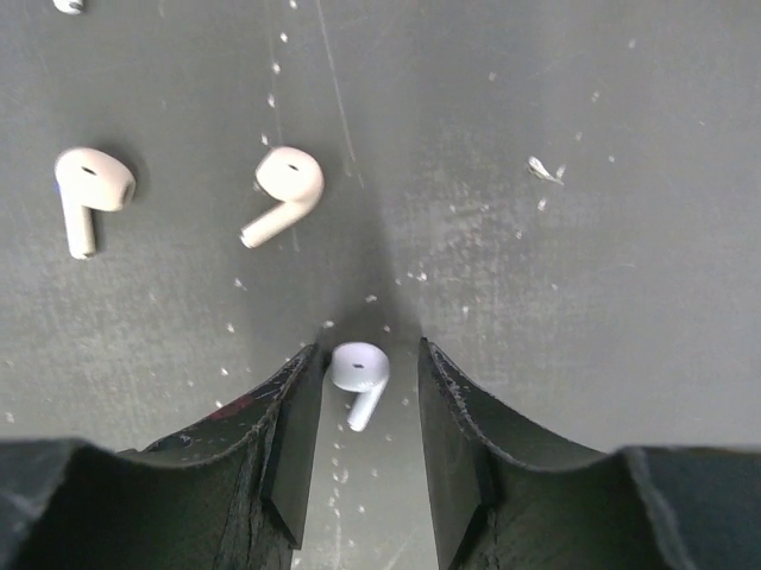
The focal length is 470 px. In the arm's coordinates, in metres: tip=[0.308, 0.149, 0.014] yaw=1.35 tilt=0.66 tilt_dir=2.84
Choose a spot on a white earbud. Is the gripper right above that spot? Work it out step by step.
White earbud: at (289, 175)
Going straight down, the gripper lands at: (368, 351)
Gap right in the picture ≈ -0.021 m
Gap up in the picture ≈ 0.055 m
Picture right, in the arm's axes = (cos(yaw), sin(yaw)) = (cos(1.35), sin(1.35)) = (0.219, 0.976)
Picture up, in the arm's axes = (-sin(yaw), cos(yaw)) = (-0.976, 0.219)
Move = gap right * picture right + gap up * picture up = -0.021 * (0.219, 0.976) + 0.055 * (-0.976, 0.219) = (-0.058, -0.008) m
Goal = tip + move = (0.308, 0.149) + (-0.058, -0.008) = (0.250, 0.141) m
Length of the move = sqrt((-0.058)^2 + (-0.008)^2) = 0.059 m
Lined up (within 0.02 m)? 0.059 >= 0.02, so no
